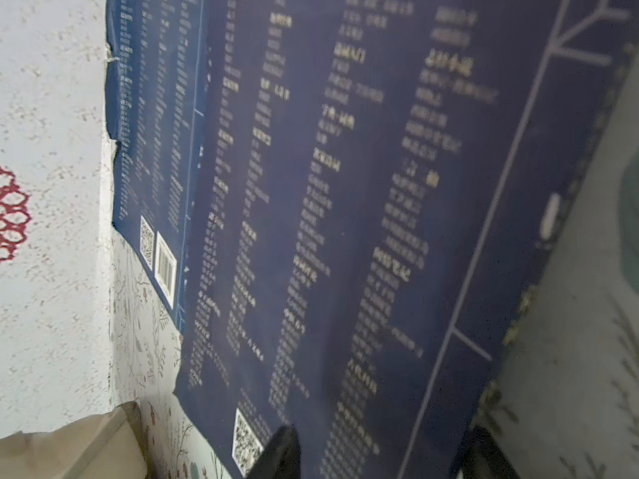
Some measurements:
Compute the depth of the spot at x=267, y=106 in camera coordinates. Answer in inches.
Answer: 5.0 in
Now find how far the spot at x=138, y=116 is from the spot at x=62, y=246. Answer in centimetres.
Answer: 41.0 cm
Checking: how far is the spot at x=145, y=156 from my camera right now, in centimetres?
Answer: 25.2 cm
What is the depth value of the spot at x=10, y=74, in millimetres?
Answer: 491 mm
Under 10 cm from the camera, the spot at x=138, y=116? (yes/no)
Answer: No
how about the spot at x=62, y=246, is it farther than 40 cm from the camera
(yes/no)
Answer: Yes
